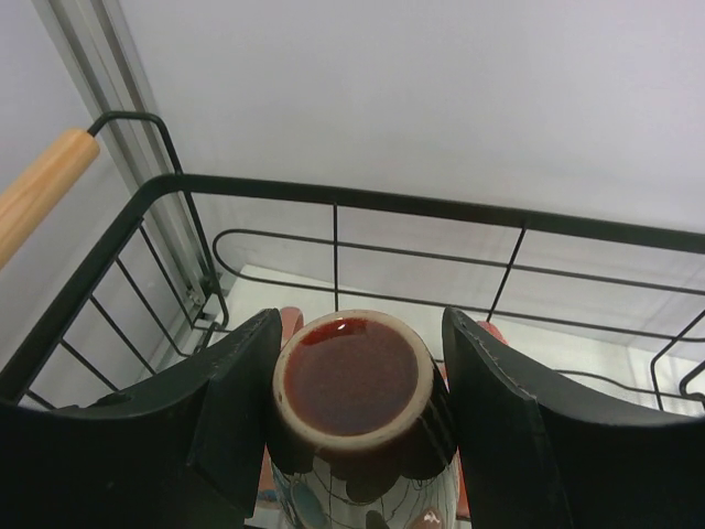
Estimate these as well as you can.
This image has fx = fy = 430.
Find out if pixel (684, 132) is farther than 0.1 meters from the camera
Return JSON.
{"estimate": true}
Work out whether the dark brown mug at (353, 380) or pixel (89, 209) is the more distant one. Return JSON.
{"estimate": "pixel (89, 209)"}
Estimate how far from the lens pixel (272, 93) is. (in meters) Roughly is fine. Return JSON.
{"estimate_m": 0.26}
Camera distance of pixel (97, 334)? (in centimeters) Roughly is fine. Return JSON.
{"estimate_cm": 31}
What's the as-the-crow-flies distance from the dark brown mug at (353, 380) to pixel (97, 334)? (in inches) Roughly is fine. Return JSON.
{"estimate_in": 11}
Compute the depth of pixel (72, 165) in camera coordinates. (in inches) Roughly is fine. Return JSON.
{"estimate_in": 8}
